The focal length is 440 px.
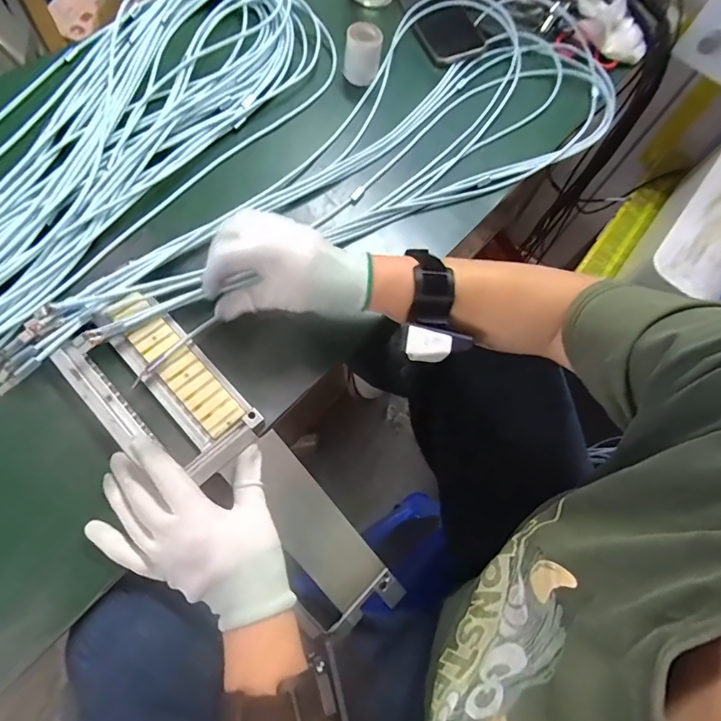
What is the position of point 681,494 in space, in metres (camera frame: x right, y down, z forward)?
(0.168, 0.070, 0.233)

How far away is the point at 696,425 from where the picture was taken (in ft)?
0.815

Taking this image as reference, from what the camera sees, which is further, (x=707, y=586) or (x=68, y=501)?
(x=68, y=501)

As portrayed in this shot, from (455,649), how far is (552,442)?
0.239 meters

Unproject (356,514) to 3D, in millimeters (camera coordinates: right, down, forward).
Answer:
(-9, 363, 1045)

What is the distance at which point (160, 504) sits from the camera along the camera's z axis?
330 mm

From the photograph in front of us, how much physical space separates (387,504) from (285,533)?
74.8 cm

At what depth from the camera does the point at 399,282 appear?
0.389 metres

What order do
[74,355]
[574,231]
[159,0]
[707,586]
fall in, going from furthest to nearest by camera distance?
[574,231] > [159,0] > [74,355] > [707,586]

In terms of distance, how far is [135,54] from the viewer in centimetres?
51.7

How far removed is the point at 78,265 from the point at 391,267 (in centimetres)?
30.4

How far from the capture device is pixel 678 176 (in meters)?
0.887

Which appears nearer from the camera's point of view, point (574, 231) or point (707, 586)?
point (707, 586)

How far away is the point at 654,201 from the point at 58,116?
0.955m

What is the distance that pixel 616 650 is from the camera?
0.692 feet

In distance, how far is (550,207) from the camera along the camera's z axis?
3.270 ft

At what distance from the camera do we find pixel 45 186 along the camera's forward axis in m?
0.443

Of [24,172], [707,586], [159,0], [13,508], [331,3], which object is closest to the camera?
[707,586]

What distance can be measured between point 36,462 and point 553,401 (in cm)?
47.8

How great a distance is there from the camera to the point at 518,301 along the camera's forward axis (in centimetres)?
39.4

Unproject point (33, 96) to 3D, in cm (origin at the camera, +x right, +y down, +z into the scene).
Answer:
(-36.8, -29.7, 50.0)

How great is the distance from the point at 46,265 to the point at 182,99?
0.245 meters

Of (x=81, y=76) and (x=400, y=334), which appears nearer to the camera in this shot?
(x=400, y=334)
